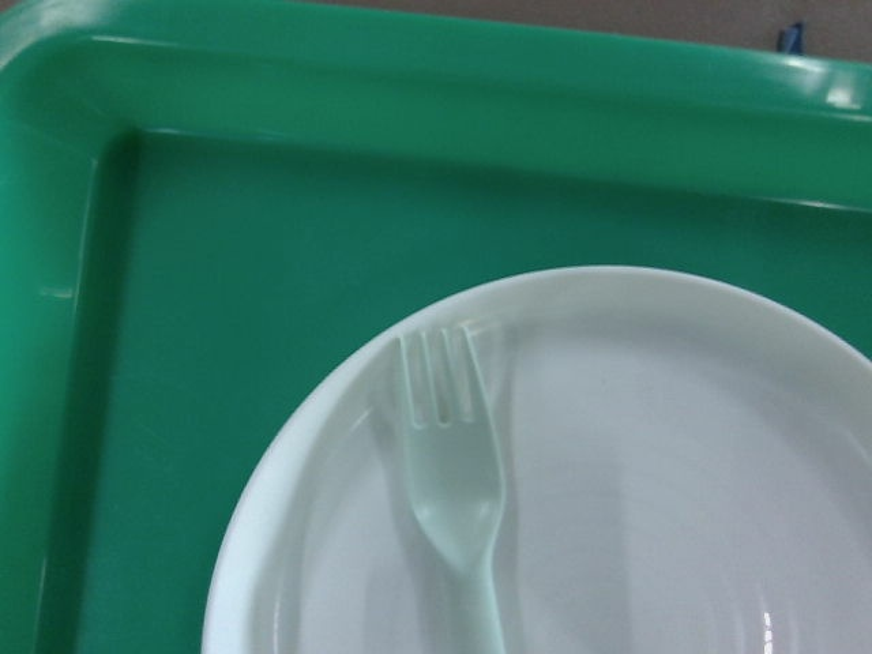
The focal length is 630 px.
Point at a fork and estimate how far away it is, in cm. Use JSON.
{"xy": [455, 480], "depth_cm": 15.8}
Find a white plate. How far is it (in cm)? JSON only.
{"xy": [686, 423], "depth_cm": 15.8}
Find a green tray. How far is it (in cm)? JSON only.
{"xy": [243, 184], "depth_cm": 16.6}
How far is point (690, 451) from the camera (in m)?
0.158
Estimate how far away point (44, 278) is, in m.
0.157
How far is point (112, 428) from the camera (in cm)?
16.4
